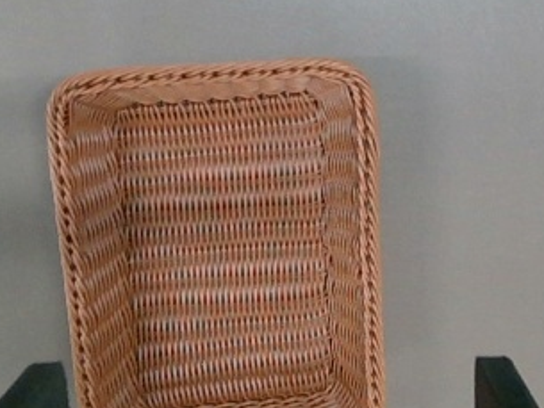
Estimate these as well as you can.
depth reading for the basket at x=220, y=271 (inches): 23.7
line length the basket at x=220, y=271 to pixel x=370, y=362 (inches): 5.7
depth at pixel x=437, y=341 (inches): 24.4
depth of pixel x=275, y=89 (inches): 21.7
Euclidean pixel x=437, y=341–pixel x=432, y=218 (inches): 4.5
